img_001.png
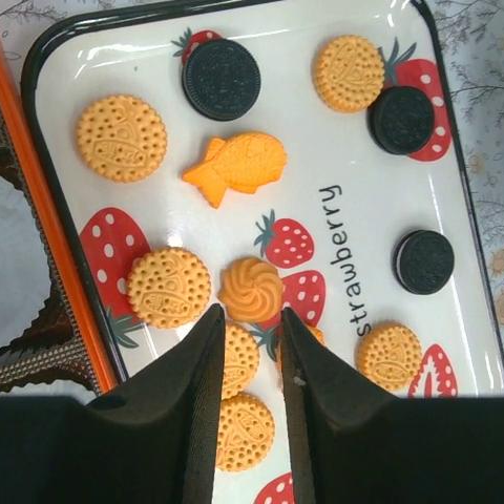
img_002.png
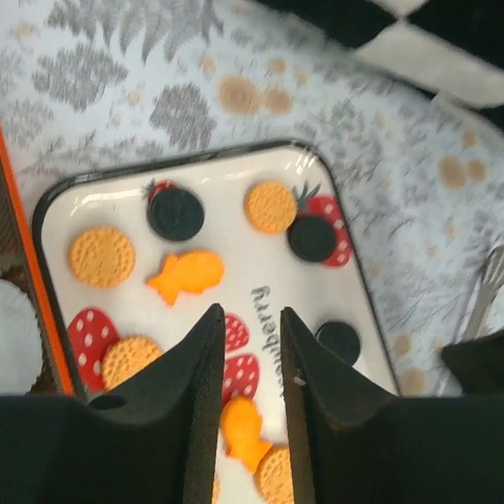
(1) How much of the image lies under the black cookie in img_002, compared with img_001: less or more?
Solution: less
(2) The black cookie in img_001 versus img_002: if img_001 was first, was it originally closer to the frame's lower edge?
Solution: no
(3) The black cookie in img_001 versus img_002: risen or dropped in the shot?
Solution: risen
